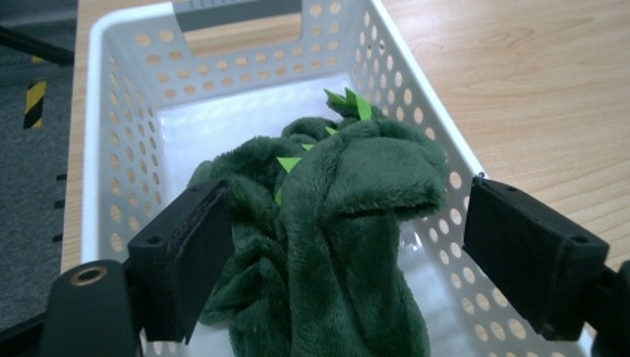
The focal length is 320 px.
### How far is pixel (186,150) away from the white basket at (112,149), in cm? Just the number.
7.2

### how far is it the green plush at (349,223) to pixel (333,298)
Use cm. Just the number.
2.8

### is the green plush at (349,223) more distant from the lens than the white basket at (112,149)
no

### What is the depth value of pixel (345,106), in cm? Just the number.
20.3

